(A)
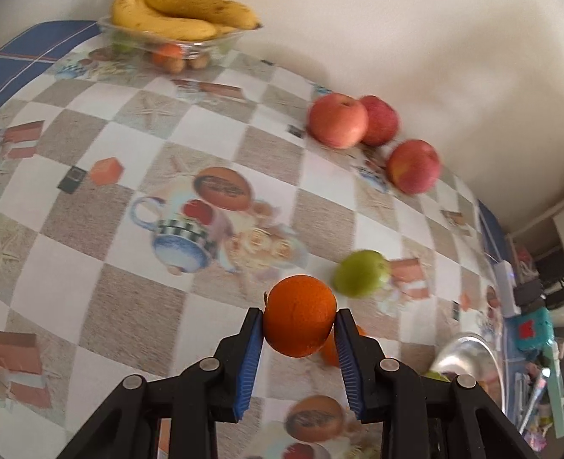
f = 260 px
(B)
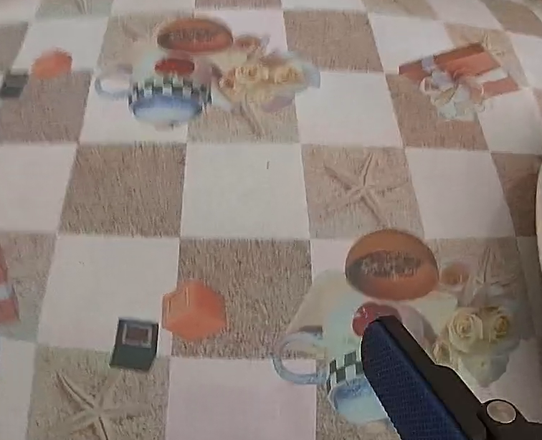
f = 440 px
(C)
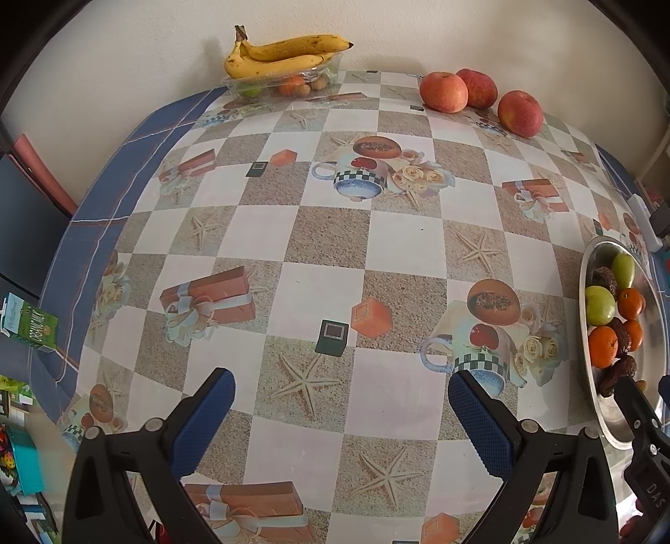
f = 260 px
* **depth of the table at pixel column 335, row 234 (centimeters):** 21.5
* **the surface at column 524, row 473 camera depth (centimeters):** 4.3
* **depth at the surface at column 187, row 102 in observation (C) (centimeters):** 38.4
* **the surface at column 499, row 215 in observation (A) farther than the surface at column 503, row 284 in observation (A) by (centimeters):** 16.1
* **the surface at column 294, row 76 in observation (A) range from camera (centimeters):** 37.1
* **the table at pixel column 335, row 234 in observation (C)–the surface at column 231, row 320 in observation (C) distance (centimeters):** 11.1
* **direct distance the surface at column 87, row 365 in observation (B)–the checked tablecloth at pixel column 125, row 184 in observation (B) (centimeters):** 10.2
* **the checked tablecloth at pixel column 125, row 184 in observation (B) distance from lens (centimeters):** 23.4
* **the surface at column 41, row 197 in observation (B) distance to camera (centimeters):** 22.3
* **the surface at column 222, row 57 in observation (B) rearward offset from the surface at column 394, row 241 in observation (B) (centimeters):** 5.0
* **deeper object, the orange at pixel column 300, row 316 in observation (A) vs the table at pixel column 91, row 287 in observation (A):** table
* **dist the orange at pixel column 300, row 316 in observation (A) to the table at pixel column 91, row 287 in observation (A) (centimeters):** 14.1
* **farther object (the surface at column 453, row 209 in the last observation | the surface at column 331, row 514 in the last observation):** surface at column 453, row 209 in the last observation
